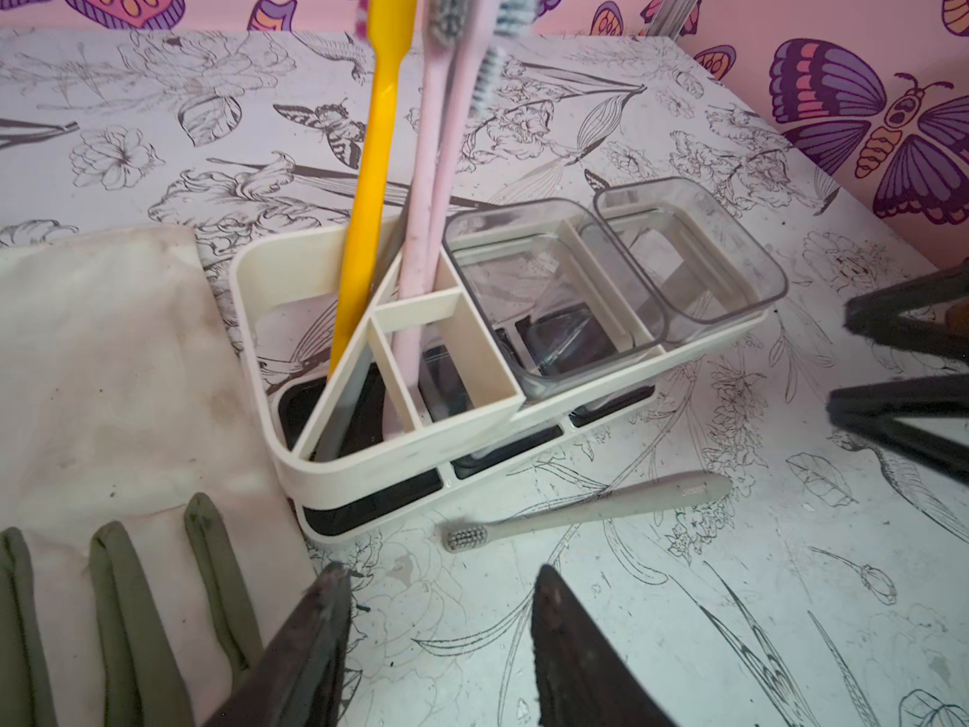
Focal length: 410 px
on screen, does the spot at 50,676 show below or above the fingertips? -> below
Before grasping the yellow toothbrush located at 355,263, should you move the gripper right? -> no
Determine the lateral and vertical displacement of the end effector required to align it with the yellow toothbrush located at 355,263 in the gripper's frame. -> 3.0 centimeters to the left and 5.2 centimeters up
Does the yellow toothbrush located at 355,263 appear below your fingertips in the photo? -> no
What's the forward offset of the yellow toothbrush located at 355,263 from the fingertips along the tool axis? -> 7.5 centimeters
